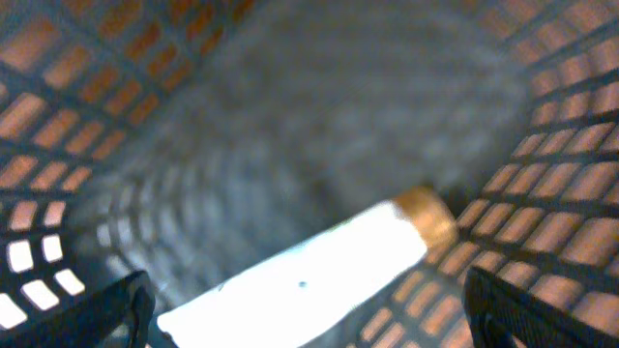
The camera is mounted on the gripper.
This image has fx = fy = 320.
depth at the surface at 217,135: 244 mm
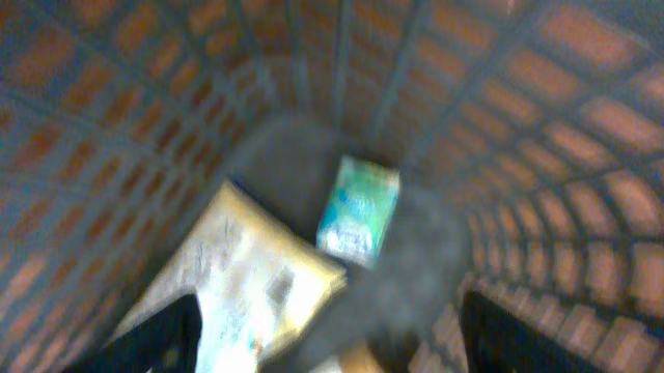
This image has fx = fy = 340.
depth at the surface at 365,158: 306 mm
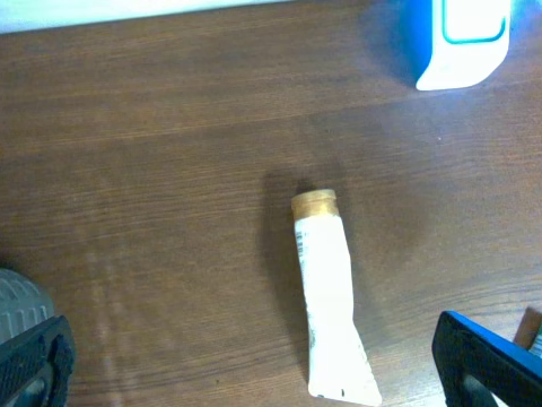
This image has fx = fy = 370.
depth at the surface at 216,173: 419 mm
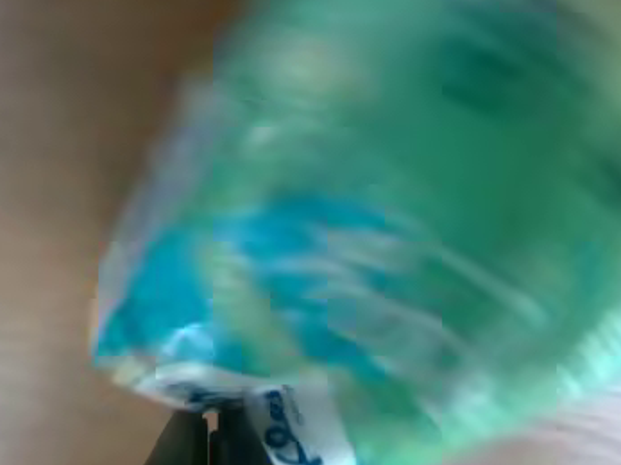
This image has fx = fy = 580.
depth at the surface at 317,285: 102 mm
